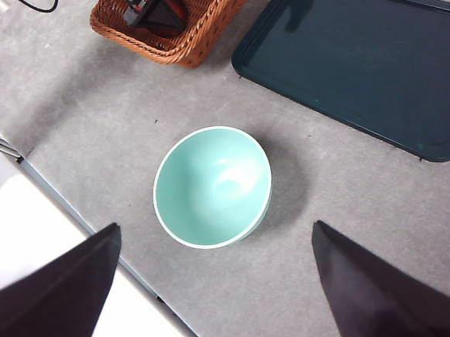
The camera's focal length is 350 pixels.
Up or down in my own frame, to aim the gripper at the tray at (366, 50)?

up

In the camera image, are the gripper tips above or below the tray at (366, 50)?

below

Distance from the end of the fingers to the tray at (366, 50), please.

~33.1 cm

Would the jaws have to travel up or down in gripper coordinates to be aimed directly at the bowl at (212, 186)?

down

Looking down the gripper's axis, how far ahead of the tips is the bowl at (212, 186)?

~24.2 cm

